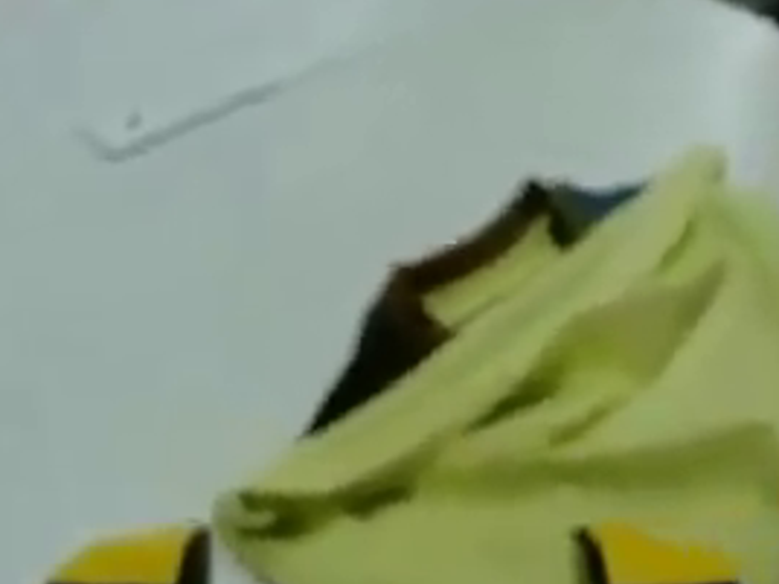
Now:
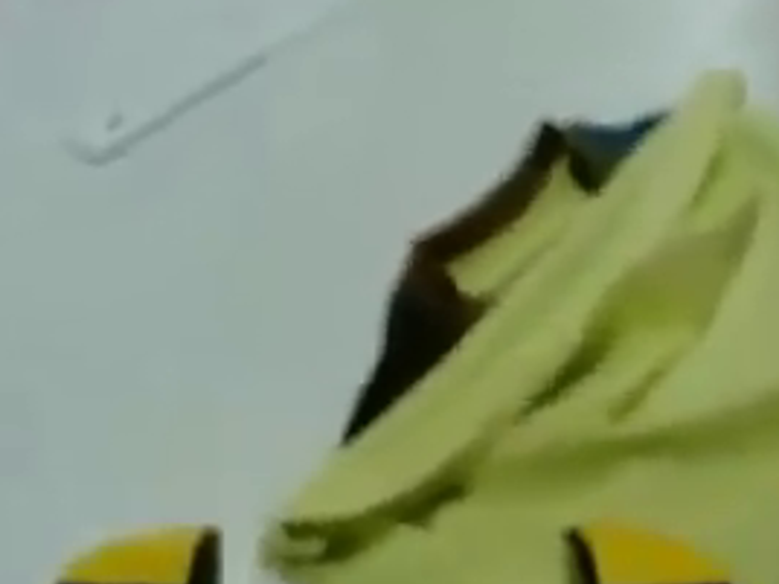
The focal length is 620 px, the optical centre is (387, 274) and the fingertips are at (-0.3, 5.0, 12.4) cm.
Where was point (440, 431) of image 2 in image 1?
[393, 436]
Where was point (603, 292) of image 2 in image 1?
[556, 332]
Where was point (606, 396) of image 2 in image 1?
[549, 424]
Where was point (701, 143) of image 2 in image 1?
[675, 212]
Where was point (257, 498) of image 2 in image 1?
[219, 477]
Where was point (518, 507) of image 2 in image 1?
[455, 514]
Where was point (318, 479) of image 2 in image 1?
[277, 463]
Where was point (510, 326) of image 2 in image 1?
[472, 352]
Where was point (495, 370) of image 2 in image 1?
[453, 388]
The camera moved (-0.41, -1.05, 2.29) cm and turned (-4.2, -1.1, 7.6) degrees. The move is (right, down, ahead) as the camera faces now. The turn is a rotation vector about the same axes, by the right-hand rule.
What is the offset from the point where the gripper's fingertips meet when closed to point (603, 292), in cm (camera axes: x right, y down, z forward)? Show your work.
Same point in image 1: (556, 332)
Lens distortion: small
Corrected for the turn = (556, 332) rotated by (4.2, 1.1, -7.6) degrees = (572, 263)
Disparity in x = 572 - 603 = -31 px
Pixels from centre = 572 - 387 = 185 px
Depth = (focal length * move right - pixels from centre * move ahead) / disparity = (620 * (-0.41) - 185 * 2.29) / (-31) = (-254.2 - 423.65) / (-31) = -677.85 / (-31) = 21.9 cm
Right of the camera: about 7.9 cm
Down from the camera: about 0.7 cm
From the fingertips = (right, down, depth) - fingertips = (7.9, 0.7, 21.9) - (-0.3, 5.0, 12.4) = (8.2, -4.3, 9.5) cm
Between the fingers? no
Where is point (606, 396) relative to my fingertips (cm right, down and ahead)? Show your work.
Same point in image 1: (549, 424)
Lens distortion: small
Corrected for the turn = (549, 424) rotated by (4.2, 1.1, -7.6) degrees = (575, 354)
Disparity in y = 354 - 396 = -42 px
Pixels from centre = 354 - 274 = 80 px
Depth = (focal length * move down - pixels from centre * move ahead) / disparity = (620 * (-1.05) - 80 * 2.29) / (-42) = (-651 - 183.2) / (-42) = -834.2 / (-42) = 19.9 cm
Right of the camera: about 7.4 cm
Down from the camera: about 4.2 cm
From the fingertips = (right, down, depth) - fingertips = (7.4, 4.2, 19.9) - (-0.3, 5.0, 12.4) = (7.7, -0.8, 7.5) cm
Between the fingers? no
